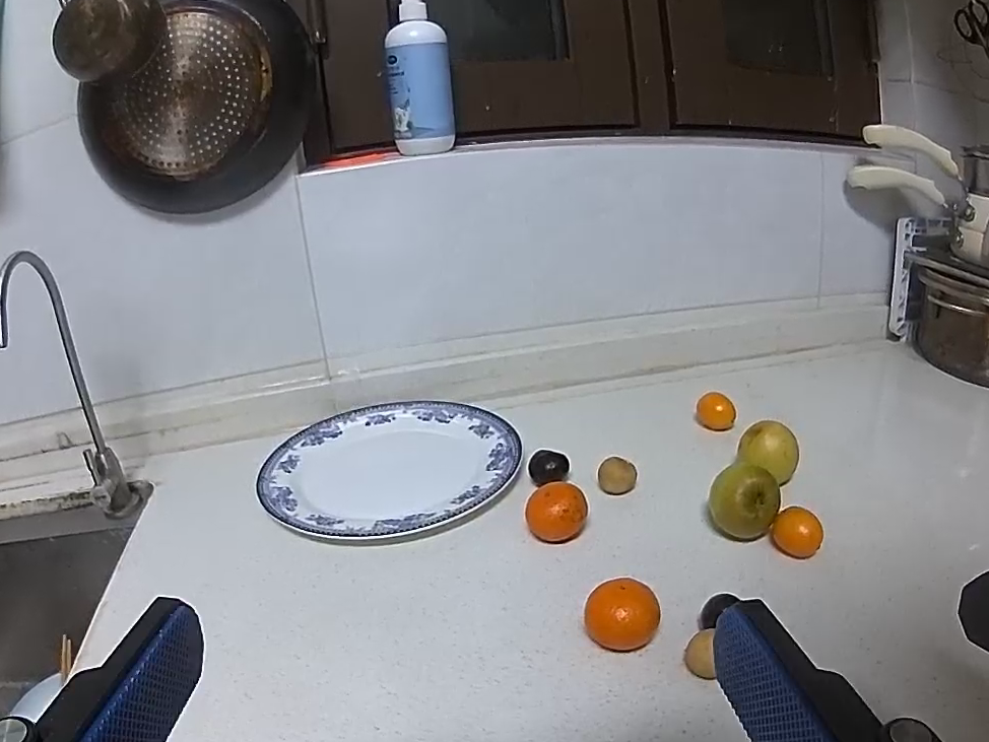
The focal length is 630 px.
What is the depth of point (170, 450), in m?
0.61
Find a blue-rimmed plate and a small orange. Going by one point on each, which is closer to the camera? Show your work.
Blue-rimmed plate: pixel (400, 467), depth ≈ 52.5 cm
Small orange: pixel (619, 614), depth ≈ 30.4 cm
Compare the depths: 30.4 < 52.5
Closer to the camera: small orange
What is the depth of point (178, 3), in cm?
40.7
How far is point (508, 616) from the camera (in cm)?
35.3
